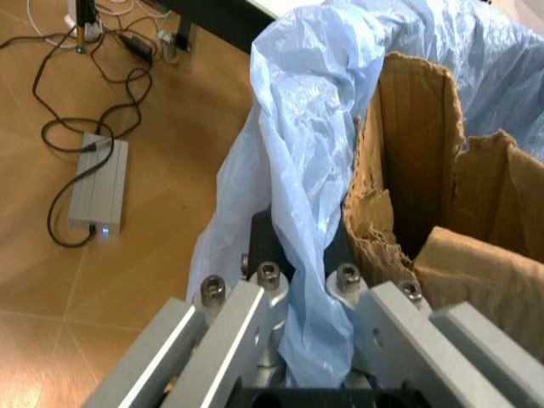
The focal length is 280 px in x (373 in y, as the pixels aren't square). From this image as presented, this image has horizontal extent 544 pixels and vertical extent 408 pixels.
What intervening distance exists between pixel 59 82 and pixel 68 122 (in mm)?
146

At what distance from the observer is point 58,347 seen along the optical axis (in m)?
0.683

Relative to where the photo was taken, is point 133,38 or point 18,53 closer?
point 18,53

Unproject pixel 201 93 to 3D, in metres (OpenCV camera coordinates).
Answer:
(-0.321, -0.399, 1.295)

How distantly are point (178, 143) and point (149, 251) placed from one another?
376 millimetres

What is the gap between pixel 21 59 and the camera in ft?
3.101

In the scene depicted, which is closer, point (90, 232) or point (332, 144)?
point (332, 144)

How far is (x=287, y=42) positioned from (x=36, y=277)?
2.951ft

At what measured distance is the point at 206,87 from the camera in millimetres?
1326

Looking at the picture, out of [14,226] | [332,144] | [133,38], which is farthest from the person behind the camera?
[133,38]

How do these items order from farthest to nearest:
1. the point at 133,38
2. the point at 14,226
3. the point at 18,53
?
the point at 133,38 → the point at 18,53 → the point at 14,226

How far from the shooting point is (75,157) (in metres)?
0.893

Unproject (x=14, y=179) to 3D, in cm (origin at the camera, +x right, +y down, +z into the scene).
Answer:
(-73.7, -5.7, 79.0)

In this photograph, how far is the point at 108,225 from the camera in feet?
2.726

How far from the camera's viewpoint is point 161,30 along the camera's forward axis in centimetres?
131.4

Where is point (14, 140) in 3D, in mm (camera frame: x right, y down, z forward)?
(-776, -149, 832)

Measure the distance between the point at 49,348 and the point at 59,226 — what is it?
10.07 inches

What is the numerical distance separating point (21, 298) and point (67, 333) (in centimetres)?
12.7

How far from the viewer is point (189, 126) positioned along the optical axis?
117.3cm

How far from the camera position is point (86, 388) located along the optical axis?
0.658 metres

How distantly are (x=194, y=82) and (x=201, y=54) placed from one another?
181 millimetres

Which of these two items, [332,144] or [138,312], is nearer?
[332,144]

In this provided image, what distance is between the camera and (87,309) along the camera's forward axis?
0.742 metres
